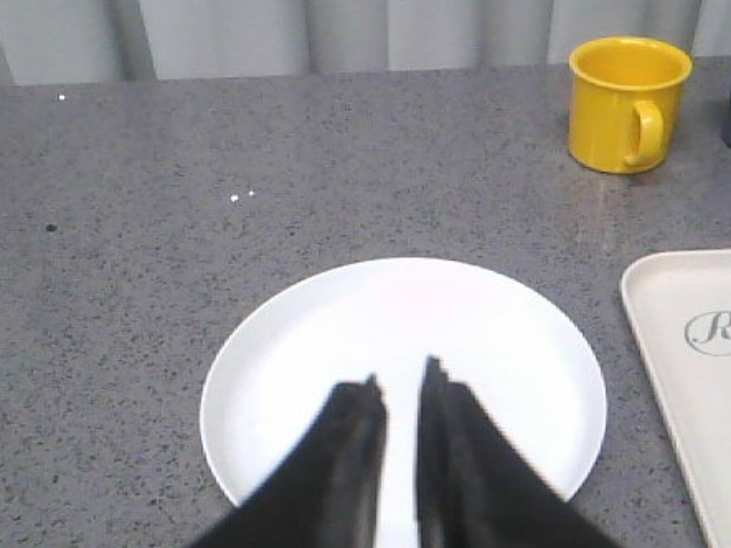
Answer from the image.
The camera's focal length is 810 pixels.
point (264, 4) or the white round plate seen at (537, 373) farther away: point (264, 4)
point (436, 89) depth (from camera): 0.65 m
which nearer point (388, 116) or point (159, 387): point (159, 387)
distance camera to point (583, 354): 0.39 m
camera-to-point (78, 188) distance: 0.57 m
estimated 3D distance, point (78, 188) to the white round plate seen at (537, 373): 0.34 m
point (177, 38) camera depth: 0.67 m
